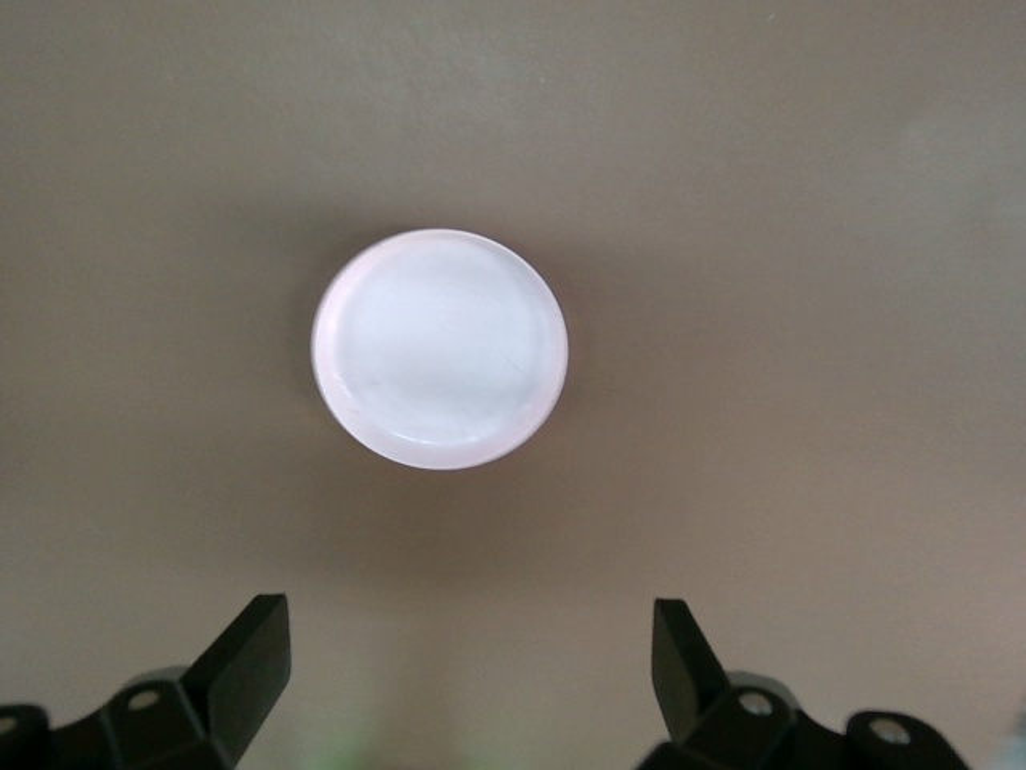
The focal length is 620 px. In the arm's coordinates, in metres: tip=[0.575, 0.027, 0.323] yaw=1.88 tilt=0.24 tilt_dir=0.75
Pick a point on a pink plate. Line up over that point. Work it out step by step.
Pink plate: at (440, 350)
Spot straight below the gripper: (452, 328)
Offset right in the image ≈ -0.011 m
Offset up in the image ≈ -0.017 m
Image right, in the arm's axes = (cos(yaw), sin(yaw)) = (cos(1.88), sin(1.88)) = (-0.304, 0.953)
Image up, in the arm's axes = (-sin(yaw), cos(yaw)) = (-0.953, -0.304)
Move = offset right × image right + offset up × image up = -0.011 × (-0.304, 0.953) + (-0.017) × (-0.953, -0.304) = (0.020, -0.005) m
New position = tip + move = (0.575, 0.027) + (0.020, -0.005) = (0.595, 0.022) m
Distance to move = √(0.020² + (-0.005)²) = 0.021 m
Lined up before moving (within 0.02 m)? 0.021 ≥ 0.02, so no
